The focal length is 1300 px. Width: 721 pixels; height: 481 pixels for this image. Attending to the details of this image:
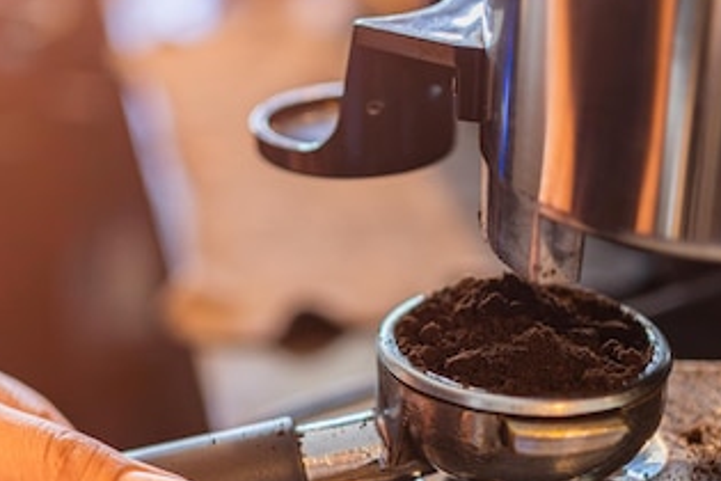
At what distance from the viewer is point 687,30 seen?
34 cm

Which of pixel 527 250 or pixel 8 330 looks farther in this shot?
pixel 8 330

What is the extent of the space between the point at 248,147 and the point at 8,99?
0.56 meters

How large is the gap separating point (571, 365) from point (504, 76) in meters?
0.10

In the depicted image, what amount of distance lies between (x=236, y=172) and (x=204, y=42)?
1.27 feet

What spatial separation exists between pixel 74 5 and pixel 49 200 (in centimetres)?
40

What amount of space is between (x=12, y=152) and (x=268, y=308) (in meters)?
0.84

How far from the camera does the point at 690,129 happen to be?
35cm

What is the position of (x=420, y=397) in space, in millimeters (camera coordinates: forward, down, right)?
(421, 51, 19)

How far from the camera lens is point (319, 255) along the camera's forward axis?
1.11 m

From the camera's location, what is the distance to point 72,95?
180 cm

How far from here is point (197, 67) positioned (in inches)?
60.6

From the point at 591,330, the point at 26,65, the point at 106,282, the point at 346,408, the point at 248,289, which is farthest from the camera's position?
the point at 26,65

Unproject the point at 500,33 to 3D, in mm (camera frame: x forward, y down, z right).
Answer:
(399, -63, 42)

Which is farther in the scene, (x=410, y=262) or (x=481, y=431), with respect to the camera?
(x=410, y=262)

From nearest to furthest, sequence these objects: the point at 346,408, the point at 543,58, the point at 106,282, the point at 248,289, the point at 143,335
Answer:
1. the point at 543,58
2. the point at 346,408
3. the point at 248,289
4. the point at 143,335
5. the point at 106,282

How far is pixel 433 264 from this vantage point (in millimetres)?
1080

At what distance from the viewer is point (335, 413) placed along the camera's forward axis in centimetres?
70

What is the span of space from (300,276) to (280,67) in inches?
19.0

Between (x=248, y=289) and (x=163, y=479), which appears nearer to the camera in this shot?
(x=163, y=479)

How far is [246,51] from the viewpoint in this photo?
1.57 meters

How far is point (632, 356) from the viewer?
17.4 inches

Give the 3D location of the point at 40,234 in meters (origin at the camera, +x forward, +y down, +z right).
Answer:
(1.60, -0.01, -0.40)
